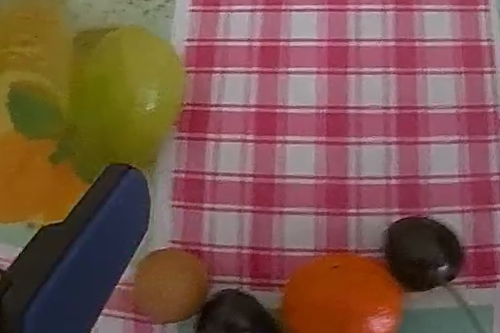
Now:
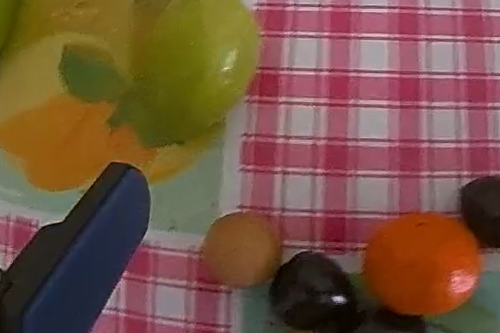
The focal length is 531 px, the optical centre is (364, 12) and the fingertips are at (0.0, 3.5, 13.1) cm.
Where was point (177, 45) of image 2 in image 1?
[103, 85]
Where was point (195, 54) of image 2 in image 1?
[119, 94]
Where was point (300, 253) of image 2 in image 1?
[225, 289]
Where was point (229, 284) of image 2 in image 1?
[158, 318]
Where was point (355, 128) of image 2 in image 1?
[282, 164]
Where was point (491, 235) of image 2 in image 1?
[413, 278]
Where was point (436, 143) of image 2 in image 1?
[365, 180]
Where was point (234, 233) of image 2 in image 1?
[160, 269]
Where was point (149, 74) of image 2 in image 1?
[78, 115]
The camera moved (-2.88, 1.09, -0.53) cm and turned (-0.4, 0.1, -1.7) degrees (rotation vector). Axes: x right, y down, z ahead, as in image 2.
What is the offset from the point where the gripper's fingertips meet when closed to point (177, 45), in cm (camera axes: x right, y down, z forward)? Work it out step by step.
Match in image 1: (103, 85)
Lens distortion: too large to triangulate
Depth by eye: about 16.9 cm
Right of the camera: about -6.3 cm
Down from the camera: about 1.1 cm
From the fingertips = (right, down, depth) - fingertips = (-6.3, 1.1, 16.9) - (0.0, 3.5, 13.1) = (-6.3, -2.4, 3.8) cm
Between the fingers? no
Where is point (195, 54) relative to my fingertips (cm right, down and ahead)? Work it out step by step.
Match in image 1: (119, 94)
Lens distortion: too large to triangulate
Depth by eye: about 16.9 cm
Right of the camera: about -5.6 cm
Down from the camera: about 1.4 cm
From the fingertips = (right, down, depth) - fingertips = (-5.6, 1.4, 16.9) - (0.0, 3.5, 13.1) = (-5.6, -2.1, 3.8) cm
Between the fingers? no
